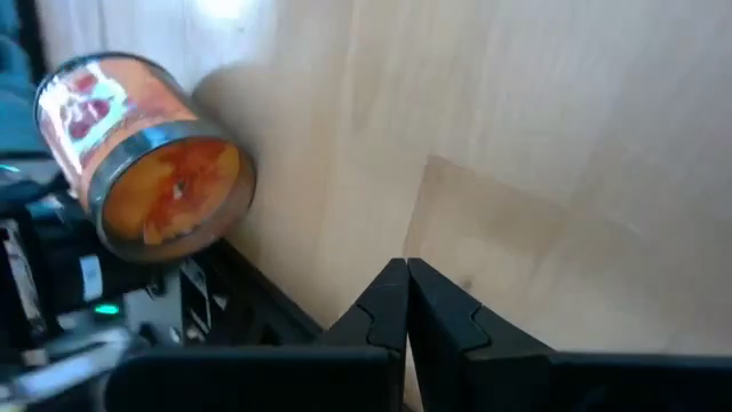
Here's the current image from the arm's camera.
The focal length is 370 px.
Tell me the width of the orange can in the real world. (Unit: centimetres) Answer: about 6.6 centimetres
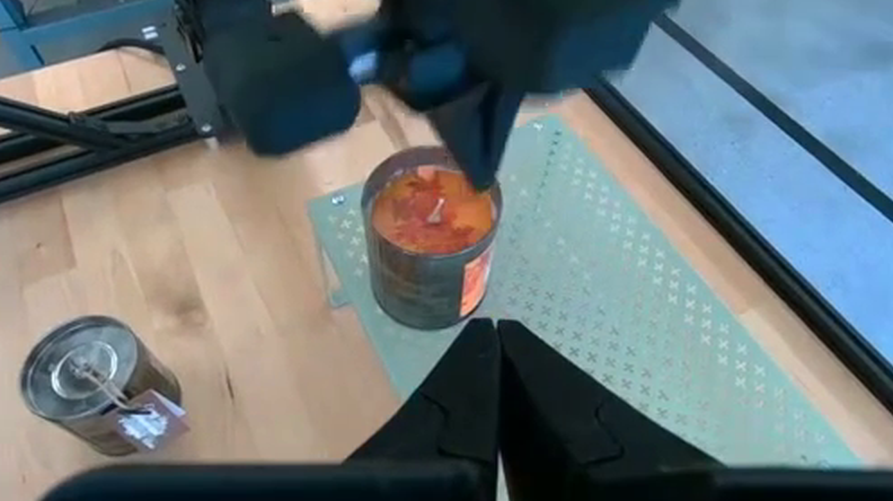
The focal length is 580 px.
Tell me the width of the paper tag located at <150, 428> in the real world. (Unit: centimetres) Answer: about 4.1 centimetres
